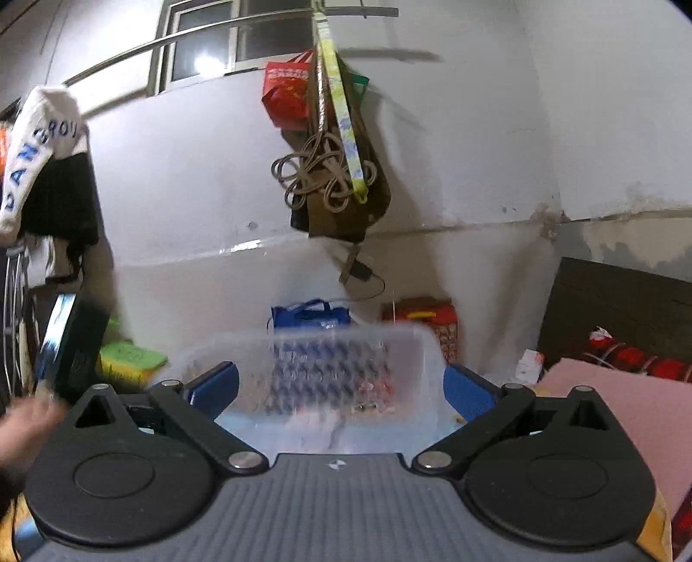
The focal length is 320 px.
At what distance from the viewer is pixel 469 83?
0.96 m

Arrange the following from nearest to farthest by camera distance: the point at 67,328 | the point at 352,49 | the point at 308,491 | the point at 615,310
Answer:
the point at 308,491 < the point at 67,328 < the point at 615,310 < the point at 352,49

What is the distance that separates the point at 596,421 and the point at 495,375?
1.25 metres

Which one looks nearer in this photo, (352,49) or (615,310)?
(615,310)

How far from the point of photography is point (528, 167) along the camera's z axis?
1015 millimetres

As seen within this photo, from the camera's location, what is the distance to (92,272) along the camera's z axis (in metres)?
1.05

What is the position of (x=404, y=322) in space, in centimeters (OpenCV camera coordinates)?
(21.2, 11.2, 105.8)

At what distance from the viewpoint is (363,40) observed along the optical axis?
938 millimetres

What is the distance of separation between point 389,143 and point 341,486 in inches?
43.54

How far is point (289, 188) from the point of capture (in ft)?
2.78

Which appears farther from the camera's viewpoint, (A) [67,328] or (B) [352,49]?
(B) [352,49]

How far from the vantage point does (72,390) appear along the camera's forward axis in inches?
6.19

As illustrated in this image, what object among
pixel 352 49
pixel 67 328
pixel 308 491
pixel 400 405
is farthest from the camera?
pixel 352 49

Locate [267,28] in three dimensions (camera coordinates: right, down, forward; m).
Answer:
(-0.301, -1.063, 0.968)

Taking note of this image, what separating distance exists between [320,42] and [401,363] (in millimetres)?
843

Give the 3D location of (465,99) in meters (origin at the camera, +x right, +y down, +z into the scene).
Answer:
(0.459, -0.702, 0.977)

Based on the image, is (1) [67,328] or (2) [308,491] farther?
(1) [67,328]

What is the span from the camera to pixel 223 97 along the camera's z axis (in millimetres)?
963

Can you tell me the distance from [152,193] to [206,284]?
0.41 m

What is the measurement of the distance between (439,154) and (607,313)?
779mm

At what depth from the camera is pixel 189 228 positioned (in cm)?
103.6

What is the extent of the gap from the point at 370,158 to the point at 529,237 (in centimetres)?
70.6

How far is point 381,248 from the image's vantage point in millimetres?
1062
